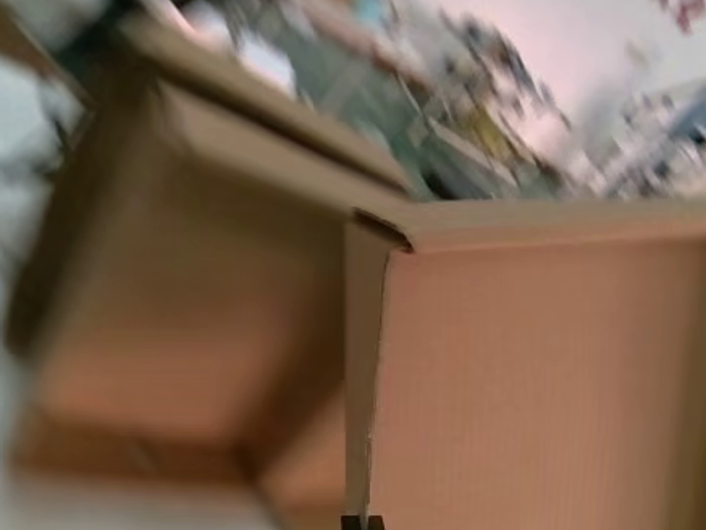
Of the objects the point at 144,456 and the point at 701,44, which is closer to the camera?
the point at 144,456

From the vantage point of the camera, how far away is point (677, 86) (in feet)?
19.599

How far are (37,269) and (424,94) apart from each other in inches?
183.55

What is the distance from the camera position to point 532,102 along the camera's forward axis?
5.250m

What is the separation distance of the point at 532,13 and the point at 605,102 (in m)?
1.152

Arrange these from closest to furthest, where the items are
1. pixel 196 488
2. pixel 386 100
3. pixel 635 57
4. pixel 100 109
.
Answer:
pixel 100 109 < pixel 196 488 < pixel 386 100 < pixel 635 57

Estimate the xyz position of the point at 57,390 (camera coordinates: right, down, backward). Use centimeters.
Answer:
(-19.6, 8.3, -40.3)

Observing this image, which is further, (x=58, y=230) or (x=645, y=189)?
(x=645, y=189)

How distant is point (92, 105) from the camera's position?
1.267 ft

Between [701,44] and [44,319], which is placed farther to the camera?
[701,44]

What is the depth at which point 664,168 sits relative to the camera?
607.0 cm

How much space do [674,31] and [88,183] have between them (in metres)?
6.353

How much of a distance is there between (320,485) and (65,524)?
19.2 centimetres

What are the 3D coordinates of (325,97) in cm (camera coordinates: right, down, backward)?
(-18.8, -110.7, -428.9)

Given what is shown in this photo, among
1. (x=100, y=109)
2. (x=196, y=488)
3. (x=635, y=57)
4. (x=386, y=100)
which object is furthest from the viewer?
(x=635, y=57)

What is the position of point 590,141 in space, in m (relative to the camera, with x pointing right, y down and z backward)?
(2.182, -1.131, -6.035)

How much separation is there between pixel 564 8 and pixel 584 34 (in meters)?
0.309

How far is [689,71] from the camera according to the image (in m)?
5.931

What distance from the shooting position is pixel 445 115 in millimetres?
4867

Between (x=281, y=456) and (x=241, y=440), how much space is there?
0.046 meters

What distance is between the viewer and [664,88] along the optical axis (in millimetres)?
5966

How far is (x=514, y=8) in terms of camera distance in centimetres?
531.0

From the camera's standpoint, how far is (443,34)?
16.460ft
